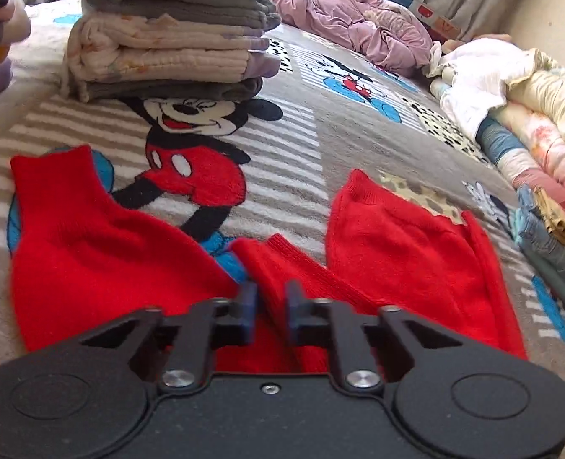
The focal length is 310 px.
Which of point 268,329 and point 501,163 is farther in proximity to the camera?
point 501,163

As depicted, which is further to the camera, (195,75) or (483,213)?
(483,213)

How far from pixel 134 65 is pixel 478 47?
129.8 centimetres

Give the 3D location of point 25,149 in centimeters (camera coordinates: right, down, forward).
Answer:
(-20.3, -6.1, 17.9)

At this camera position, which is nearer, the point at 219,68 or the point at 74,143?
the point at 74,143

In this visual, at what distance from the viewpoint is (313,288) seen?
0.181 meters

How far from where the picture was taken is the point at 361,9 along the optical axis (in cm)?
114.9

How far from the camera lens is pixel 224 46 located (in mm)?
293

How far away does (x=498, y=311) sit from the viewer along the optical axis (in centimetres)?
23.9

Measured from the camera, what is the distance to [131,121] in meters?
0.253

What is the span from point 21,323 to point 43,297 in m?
0.019

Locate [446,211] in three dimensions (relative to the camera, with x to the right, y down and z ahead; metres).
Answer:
(0.222, -0.023, 0.380)

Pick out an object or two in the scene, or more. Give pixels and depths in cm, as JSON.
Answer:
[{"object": "purple quilt", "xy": [358, 24], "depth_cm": 111.2}, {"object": "Mickey Mouse blanket", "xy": [194, 112], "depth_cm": 30.1}, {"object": "red sweater", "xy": [415, 247], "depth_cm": 26.6}]

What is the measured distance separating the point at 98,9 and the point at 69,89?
8.7 centimetres

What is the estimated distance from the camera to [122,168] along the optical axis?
20.9cm

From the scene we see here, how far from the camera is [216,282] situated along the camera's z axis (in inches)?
6.45

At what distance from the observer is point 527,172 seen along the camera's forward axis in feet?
2.025

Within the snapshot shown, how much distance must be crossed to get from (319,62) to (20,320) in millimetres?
781
